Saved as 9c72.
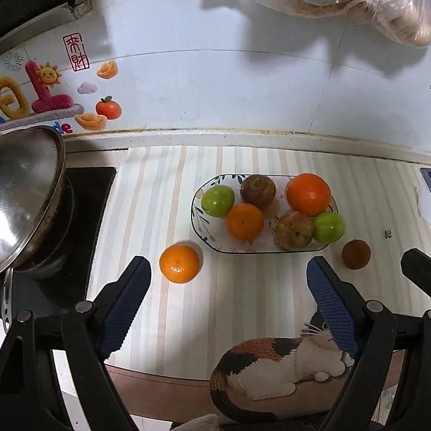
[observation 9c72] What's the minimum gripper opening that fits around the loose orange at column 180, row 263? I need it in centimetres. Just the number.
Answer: 6.9
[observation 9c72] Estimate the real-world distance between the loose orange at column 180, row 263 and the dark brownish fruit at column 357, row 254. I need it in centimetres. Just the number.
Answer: 30.0
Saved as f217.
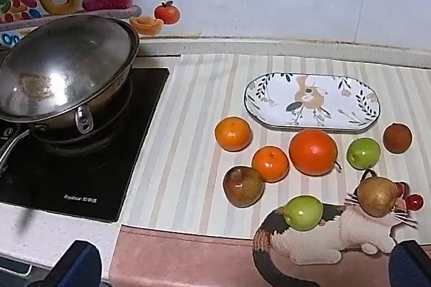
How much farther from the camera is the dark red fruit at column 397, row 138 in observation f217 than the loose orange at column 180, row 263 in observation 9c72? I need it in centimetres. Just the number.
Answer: 27.4
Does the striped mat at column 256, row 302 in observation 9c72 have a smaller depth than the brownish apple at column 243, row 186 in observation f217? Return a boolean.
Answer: True
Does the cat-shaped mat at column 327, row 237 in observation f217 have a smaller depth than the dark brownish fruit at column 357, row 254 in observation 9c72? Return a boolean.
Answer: False
